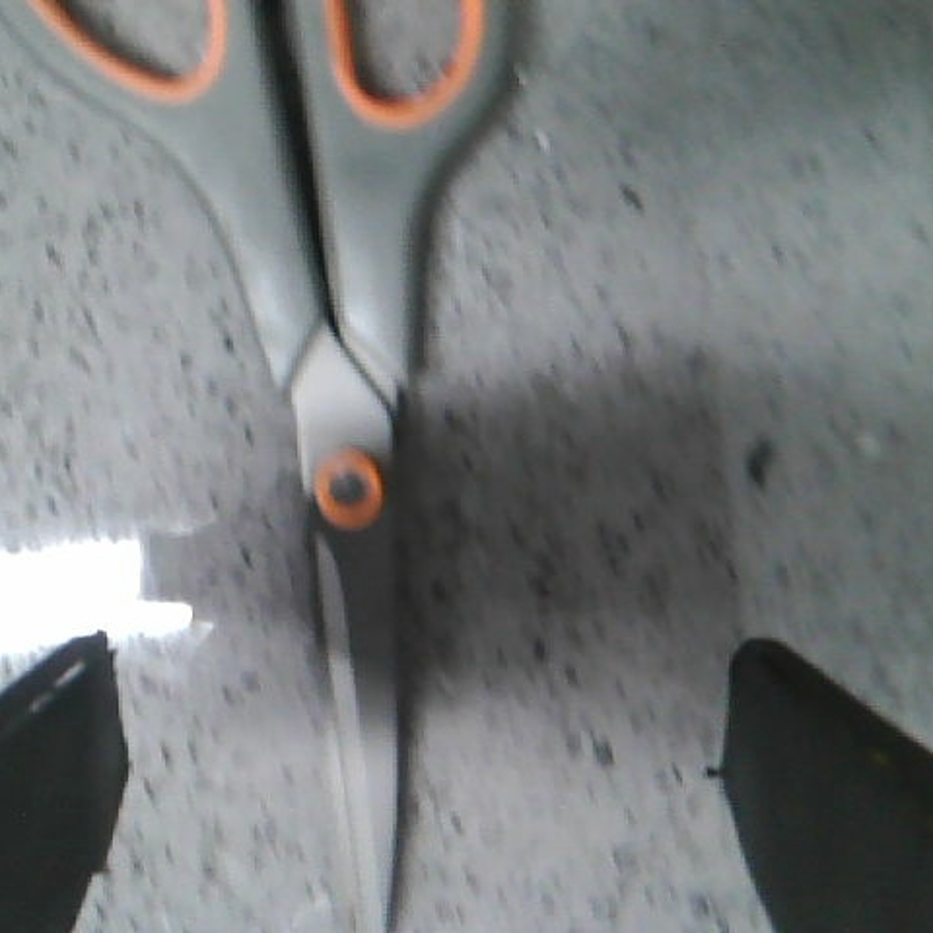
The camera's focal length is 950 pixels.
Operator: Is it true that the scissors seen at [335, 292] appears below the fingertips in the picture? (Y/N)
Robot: N
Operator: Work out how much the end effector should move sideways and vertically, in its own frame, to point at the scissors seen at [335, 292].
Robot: left by 0.6 in, up by 1.6 in
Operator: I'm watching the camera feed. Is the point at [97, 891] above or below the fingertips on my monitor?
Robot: below
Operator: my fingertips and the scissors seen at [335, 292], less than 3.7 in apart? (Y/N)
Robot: Y
